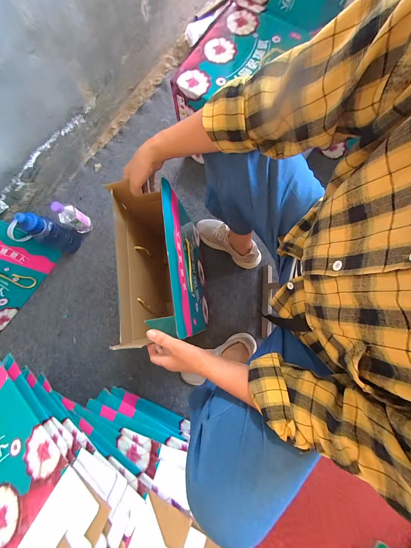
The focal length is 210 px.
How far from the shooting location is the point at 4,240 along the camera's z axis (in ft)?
2.08

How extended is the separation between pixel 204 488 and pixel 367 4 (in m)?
0.55

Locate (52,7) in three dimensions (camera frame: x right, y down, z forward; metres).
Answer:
(-0.399, -0.695, 0.554)

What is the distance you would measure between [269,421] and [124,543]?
0.39 m

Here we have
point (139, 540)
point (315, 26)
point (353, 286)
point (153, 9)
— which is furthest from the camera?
point (153, 9)

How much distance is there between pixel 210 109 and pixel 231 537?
0.56 meters

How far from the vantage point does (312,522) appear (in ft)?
2.16

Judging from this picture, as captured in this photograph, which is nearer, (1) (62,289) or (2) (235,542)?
(2) (235,542)

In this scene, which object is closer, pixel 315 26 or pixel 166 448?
pixel 166 448

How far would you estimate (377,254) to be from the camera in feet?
0.69

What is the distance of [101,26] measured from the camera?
69.2cm

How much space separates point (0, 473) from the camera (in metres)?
0.44

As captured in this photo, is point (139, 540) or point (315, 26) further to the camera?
point (315, 26)

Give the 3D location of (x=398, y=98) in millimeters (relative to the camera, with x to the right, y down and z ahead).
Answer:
(163, -148, 180)

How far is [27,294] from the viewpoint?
0.77 meters

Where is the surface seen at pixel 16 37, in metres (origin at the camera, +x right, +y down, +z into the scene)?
(-0.467, -0.585, 0.526)

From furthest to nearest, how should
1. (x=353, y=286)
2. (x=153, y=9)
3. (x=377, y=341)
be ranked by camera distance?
(x=153, y=9) → (x=353, y=286) → (x=377, y=341)

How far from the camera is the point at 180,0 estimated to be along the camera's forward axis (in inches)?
34.40

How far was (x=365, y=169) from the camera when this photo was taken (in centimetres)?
21.4

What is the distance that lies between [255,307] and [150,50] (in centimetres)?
112.6

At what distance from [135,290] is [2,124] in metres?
0.59

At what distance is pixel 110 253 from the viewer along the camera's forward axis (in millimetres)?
807

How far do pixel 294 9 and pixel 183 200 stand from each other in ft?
1.99
